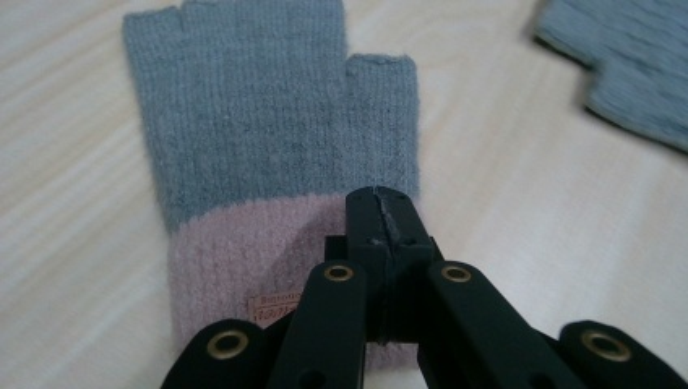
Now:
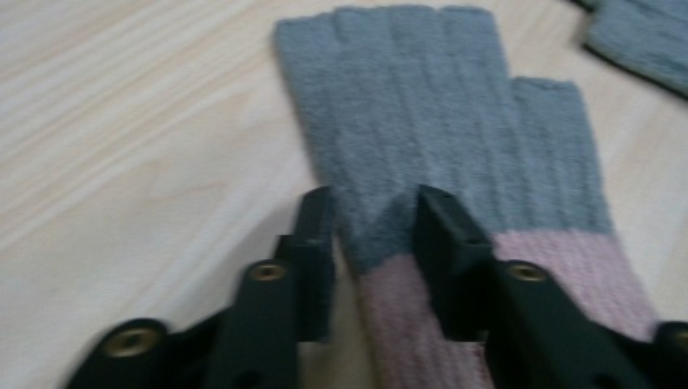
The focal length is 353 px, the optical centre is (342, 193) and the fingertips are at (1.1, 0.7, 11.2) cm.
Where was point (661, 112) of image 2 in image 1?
[670, 174]
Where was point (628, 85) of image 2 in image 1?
[634, 148]
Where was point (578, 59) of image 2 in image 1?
[581, 123]
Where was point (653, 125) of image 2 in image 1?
[664, 189]
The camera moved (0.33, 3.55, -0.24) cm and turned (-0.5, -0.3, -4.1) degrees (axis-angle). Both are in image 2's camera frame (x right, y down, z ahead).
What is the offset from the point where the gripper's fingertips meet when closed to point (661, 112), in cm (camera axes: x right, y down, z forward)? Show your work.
In image 1: (670, 174)
Lens distortion: small
Corrected for the turn = (670, 174) rotated by (0.5, 0.3, 4.1) degrees = (674, 195)
Disparity in y = 195 − 112 = 83 px
Pixels from centre = 195 − 193 = 2 px
Depth = (focal length × move down − pixels from centre × move ahead) ÷ disparity = (353 × 3.55 − 2 × (-0.24)) ÷ 83 = (1253.15 − (-0.48)) ÷ 83 = 1253.63 ÷ 83 = 15.1 cm
Right of the camera ≈ 13.8 cm
Down from the camera ≈ -3.5 cm
From the fingertips = (right, down, depth) − fingertips = (13.8, -3.5, 15.1) − (1.1, 0.7, 11.2) = (12.7, -4.2, 3.9) cm
If I closed now, would that point be between the fingertips? no
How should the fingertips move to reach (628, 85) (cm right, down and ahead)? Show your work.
In image 1: (634, 148)
Lens distortion: small
Corrected for the turn = (634, 148) rotated by (0.5, 0.3, 4.1) degrees = (640, 166)
Disparity in y = 166 − 85 = 81 px
Pixels from centre = 166 − 193 = -27 px
Depth = (focal length × move down − pixels from centre × move ahead) ÷ disparity = (353 × 3.55 − (-27) × (-0.24)) ÷ 81 = (1253.15 − 6.48) ÷ 81 = 1246.67 ÷ 81 = 15.4 cm
Right of the camera ≈ 12.7 cm
Down from the camera ≈ -4.8 cm
From the fingertips = (right, down, depth) − fingertips = (12.7, -4.8, 15.4) − (1.1, 0.7, 11.2) = (11.6, -5.5, 4.2) cm
If I closed now, would that point be between the fingertips? no
